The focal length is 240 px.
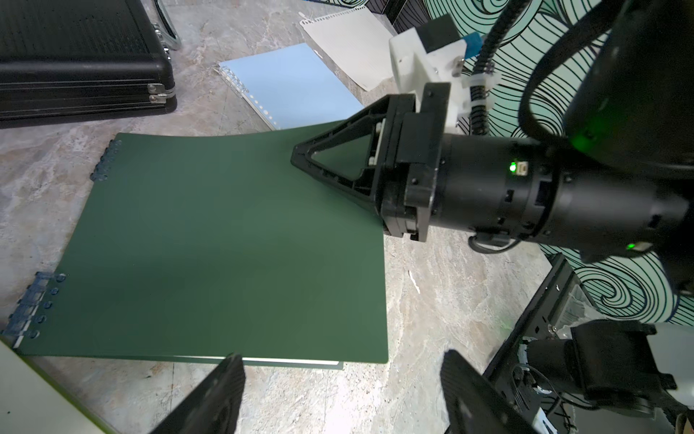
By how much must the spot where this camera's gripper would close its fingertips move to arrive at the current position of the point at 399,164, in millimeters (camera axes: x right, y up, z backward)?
(31, 80, -40)

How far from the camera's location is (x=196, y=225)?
0.661 feet

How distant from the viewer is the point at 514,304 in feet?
1.37

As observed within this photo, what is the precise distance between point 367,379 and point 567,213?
9.28 inches

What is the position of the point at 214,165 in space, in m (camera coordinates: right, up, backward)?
(-0.120, 0.048, -0.226)

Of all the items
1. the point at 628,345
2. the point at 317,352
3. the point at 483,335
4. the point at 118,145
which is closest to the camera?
the point at 317,352

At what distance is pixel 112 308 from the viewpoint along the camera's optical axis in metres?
0.18

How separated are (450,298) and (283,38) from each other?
48.6 centimetres

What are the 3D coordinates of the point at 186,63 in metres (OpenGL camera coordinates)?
(-0.206, 0.194, -0.320)

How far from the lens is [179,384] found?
0.655ft

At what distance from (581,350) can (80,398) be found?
1.642 ft

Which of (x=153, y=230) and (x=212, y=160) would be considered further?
(x=212, y=160)

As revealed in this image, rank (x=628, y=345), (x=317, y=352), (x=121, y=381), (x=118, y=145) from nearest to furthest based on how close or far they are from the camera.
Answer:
(x=317, y=352), (x=121, y=381), (x=118, y=145), (x=628, y=345)

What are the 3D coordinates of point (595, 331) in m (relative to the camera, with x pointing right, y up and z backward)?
(0.309, -0.126, -0.296)

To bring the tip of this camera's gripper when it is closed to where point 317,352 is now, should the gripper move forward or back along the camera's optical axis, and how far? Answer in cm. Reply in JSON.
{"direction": "forward", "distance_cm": 5.7}

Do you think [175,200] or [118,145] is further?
[118,145]

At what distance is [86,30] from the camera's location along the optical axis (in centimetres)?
21.9

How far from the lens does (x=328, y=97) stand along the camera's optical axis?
412 mm

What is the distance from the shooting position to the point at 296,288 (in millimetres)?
168

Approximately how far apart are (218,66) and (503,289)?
1.821 ft

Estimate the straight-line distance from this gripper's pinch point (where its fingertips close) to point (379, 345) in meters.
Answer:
0.07

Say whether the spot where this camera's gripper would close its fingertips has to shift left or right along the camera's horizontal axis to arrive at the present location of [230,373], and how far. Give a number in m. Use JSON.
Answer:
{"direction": "left", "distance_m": 0.038}

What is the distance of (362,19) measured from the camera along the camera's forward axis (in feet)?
1.88

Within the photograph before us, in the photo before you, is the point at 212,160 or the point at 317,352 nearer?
the point at 317,352

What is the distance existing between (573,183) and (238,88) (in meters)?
0.37

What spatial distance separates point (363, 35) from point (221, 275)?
1.908 ft

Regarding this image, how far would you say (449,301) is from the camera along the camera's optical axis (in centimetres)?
35.6
